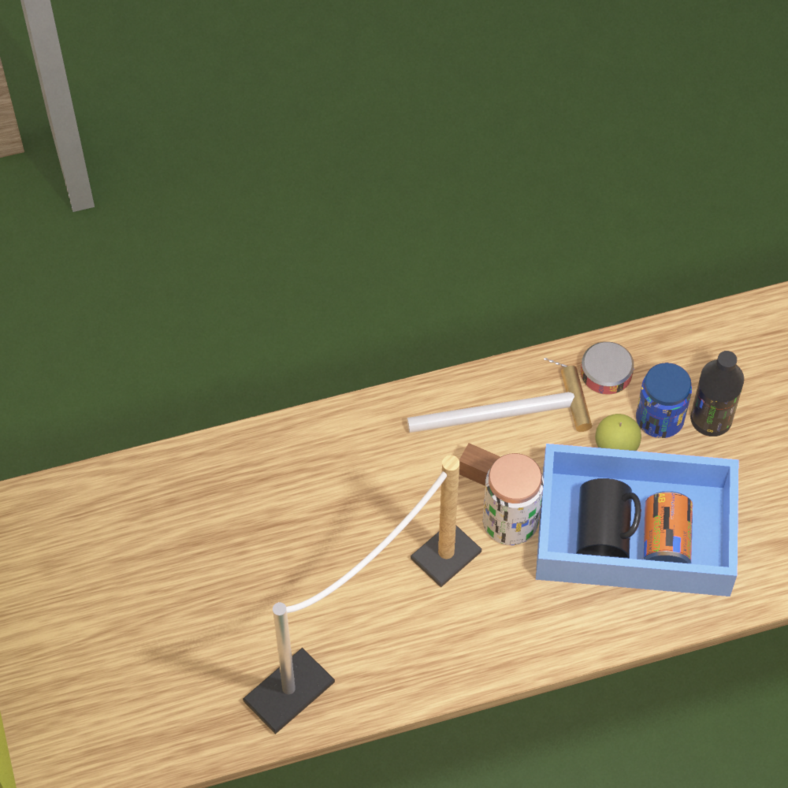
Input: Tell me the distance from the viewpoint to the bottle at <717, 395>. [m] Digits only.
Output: 3.18
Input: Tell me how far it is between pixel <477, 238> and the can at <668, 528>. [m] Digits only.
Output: 1.49
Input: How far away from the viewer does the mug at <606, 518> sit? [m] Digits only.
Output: 3.12
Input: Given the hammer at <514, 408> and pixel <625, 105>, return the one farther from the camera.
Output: pixel <625, 105>
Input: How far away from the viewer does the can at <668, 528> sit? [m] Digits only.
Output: 3.12
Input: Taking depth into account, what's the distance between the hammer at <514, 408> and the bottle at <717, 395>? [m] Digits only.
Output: 0.33
